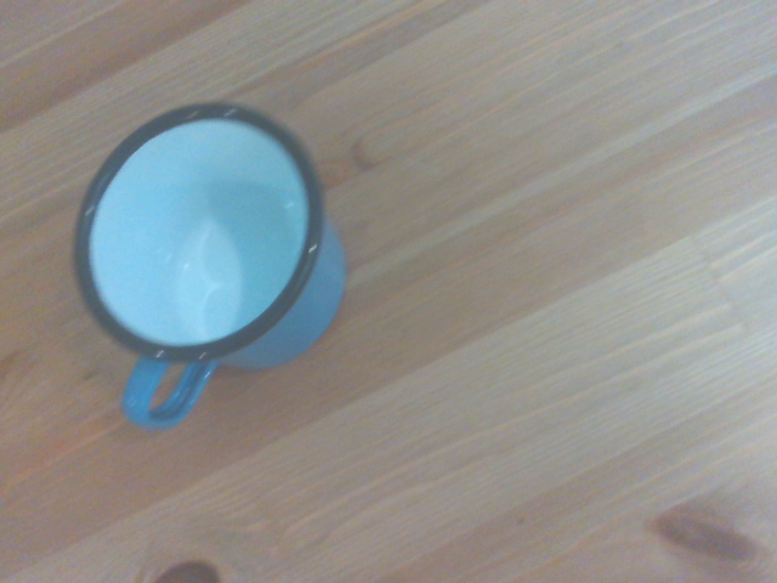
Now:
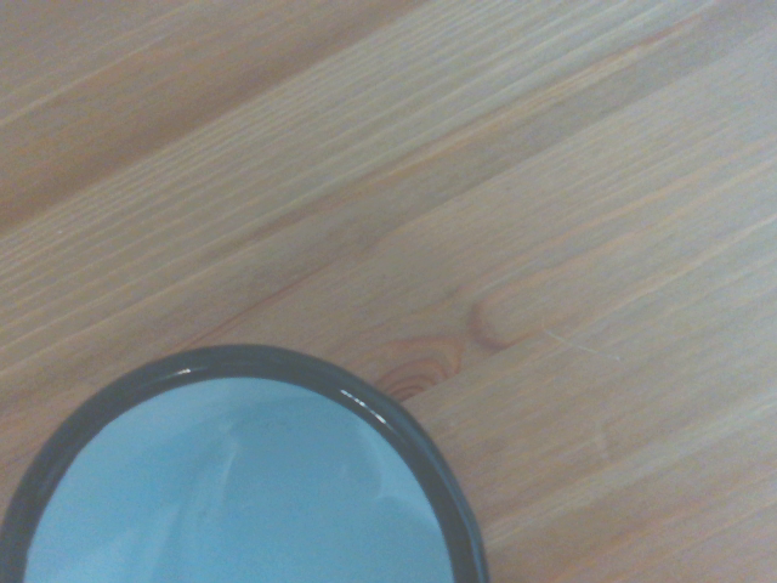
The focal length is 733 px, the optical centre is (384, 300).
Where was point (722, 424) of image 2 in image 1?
[495, 208]
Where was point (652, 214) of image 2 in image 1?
[467, 84]
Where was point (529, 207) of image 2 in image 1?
[395, 80]
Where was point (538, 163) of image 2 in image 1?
[402, 52]
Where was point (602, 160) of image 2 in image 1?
[441, 51]
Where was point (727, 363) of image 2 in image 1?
[502, 173]
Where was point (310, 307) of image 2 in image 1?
hidden
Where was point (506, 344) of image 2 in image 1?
[374, 163]
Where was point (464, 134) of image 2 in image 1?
[359, 34]
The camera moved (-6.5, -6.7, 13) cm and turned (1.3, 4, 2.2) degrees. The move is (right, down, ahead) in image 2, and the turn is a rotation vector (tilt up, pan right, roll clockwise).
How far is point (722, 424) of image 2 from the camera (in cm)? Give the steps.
In image 1: (495, 208)
Lens distortion: small
Corrected for the turn = (495, 208) rotated by (-1.3, -4, -2.2) degrees = (440, 222)
Parallax in x = 440 - 722 = -282 px
Pixels from centre = 440 - 384 = 56 px
Depth = (focal length * move right - pixels from centre * move ahead) / parallax = (733 * (-6.5) - 56 * 13) / (-282) = (-4764.5 - 728) / (-282) = -5492.5 / (-282) = 19.5 cm
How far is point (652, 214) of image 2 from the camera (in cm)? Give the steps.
In image 1: (467, 84)
Lens distortion: small
Corrected for the turn = (467, 84) rotated by (-1.3, -4, -2.2) degrees = (407, 101)
Parallax in x = 407 - 652 = -245 px
Pixels from centre = 407 - 384 = 23 px
Depth = (focal length * move right - pixels from centre * move ahead) / parallax = (733 * (-6.5) - 23 * 13) / (-245) = (-4764.5 - 299) / (-245) = -5063.5 / (-245) = 20.7 cm
